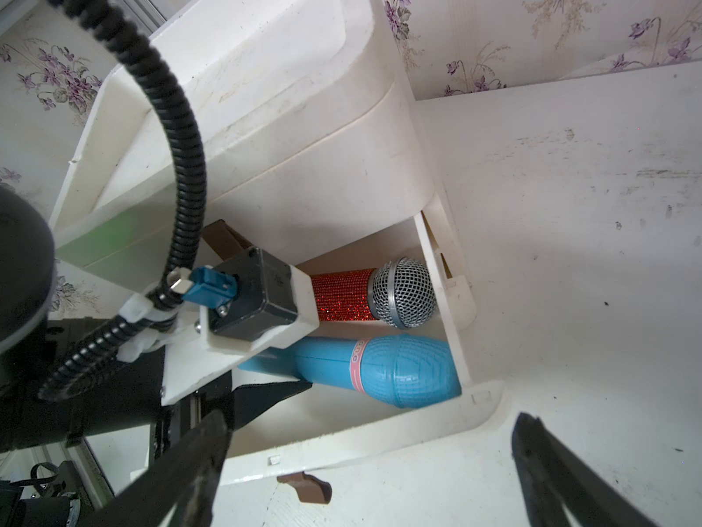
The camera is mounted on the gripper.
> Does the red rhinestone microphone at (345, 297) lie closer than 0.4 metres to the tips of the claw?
yep
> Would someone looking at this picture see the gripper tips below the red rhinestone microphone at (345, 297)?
yep
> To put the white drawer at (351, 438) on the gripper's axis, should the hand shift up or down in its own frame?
down
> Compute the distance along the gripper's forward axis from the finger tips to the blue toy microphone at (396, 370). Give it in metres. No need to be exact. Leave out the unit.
0.08
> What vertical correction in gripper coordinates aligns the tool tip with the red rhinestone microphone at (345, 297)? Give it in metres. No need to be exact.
down by 0.04
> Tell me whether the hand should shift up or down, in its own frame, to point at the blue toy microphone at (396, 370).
down
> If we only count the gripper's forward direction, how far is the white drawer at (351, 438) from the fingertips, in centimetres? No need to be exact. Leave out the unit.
4
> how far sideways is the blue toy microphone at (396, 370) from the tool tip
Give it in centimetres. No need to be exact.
right by 2
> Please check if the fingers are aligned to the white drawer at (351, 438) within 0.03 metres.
nope
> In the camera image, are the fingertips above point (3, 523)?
yep
